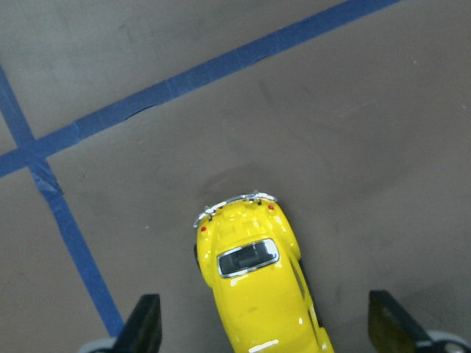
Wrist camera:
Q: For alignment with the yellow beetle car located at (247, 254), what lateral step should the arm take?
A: left by 0.008m
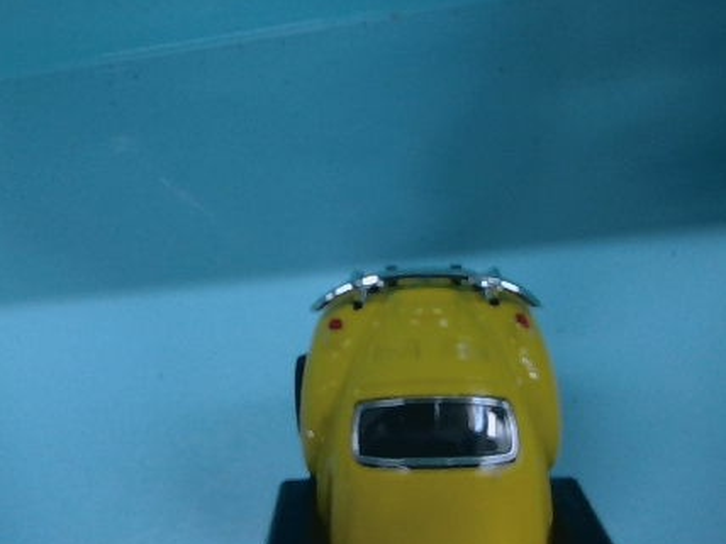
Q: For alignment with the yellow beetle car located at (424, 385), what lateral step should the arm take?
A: left by 0.003m
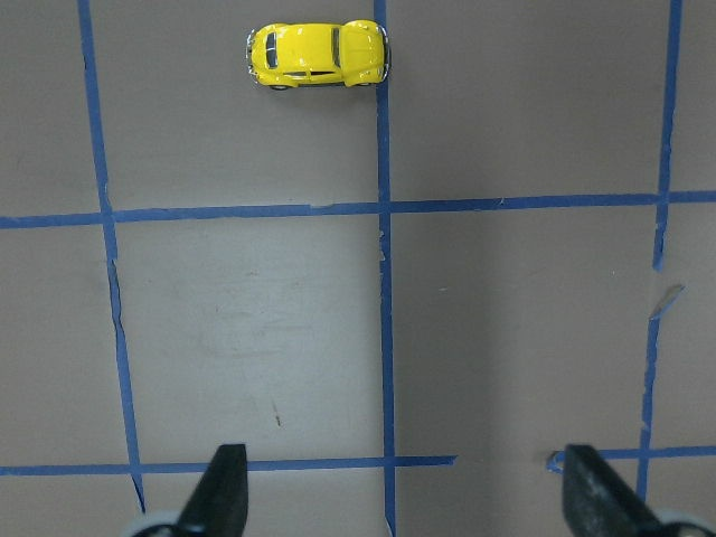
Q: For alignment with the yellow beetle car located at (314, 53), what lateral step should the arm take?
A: left by 0.048m
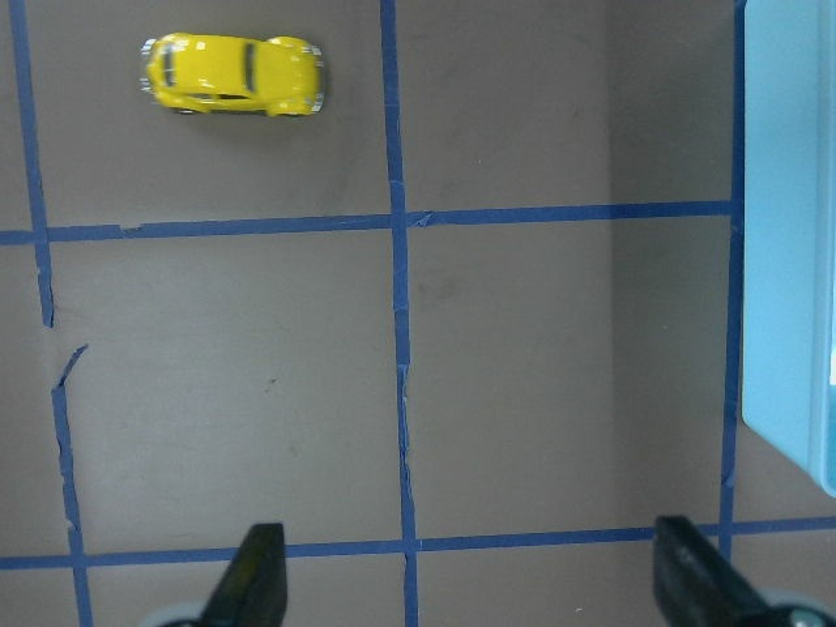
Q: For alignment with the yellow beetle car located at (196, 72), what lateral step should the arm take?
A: left by 0.152m
